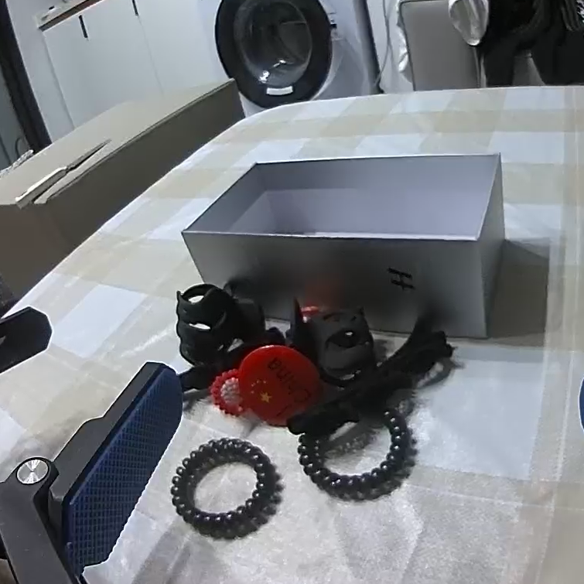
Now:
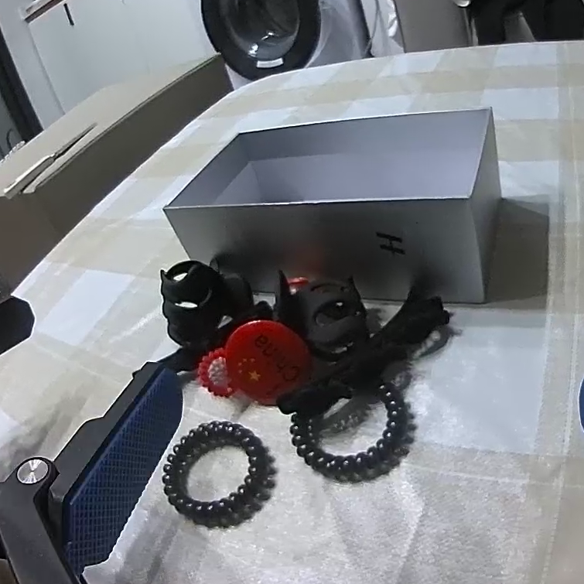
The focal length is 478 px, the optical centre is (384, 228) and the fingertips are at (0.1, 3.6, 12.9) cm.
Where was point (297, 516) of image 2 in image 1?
[303, 529]
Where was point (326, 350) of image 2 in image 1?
[335, 376]
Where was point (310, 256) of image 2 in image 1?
[323, 286]
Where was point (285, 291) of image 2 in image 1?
[298, 319]
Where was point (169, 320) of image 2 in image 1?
[183, 340]
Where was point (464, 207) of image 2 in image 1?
[472, 249]
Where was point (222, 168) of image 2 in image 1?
[238, 196]
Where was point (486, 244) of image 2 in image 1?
[489, 283]
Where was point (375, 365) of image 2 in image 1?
[381, 391]
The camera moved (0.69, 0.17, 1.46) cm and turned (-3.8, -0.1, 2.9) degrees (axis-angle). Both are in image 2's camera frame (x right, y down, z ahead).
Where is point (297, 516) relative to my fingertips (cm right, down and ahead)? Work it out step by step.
In image 1: (303, 529)
Lens distortion: too large to triangulate
Depth by eye ≈ 16.4 cm
Right of the camera ≈ -3.5 cm
Down from the camera ≈ 11.5 cm
From the fingertips = (right, down, depth) − fingertips = (-3.5, 11.5, 16.4) − (0.1, 3.6, 12.9) = (-3.6, 7.9, 3.5) cm
Is that point where the fingertips would close? no
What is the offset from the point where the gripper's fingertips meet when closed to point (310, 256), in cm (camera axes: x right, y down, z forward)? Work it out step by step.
In image 1: (323, 286)
Lens distortion: small
With the camera's turn undone = (323, 286) rotated by (3.8, 0.1, -2.9) degrees = (326, 257)
Shift in x = 326 − 310 = 16 px
Pixels from centre = 326 − 384 = -58 px
Depth = (focal length × move right − pixels from centre × move ahead) ÷ shift = (478 × 0.69 − (-58) × 1.46) ÷ 16 = (329.82 − (-84.68)) ÷ 16 = 414.5 ÷ 16 = 25.9 cm
Right of the camera = (x − centre x) × depth ÷ focal length = (310 − 384) × 25.9 ÷ 478 = -4.0 cm
Down from the camera = (y − centre y) × depth ÷ focal length = (256 − 228) × 25.9 ÷ 478 = 1.5 cm
From the fingertips = (right, down, depth) − fingertips = (-4.0, 1.5, 25.9) − (0.1, 3.6, 12.9) = (-4.1, -2.1, 13.0) cm
Is that point where the fingertips would close? no
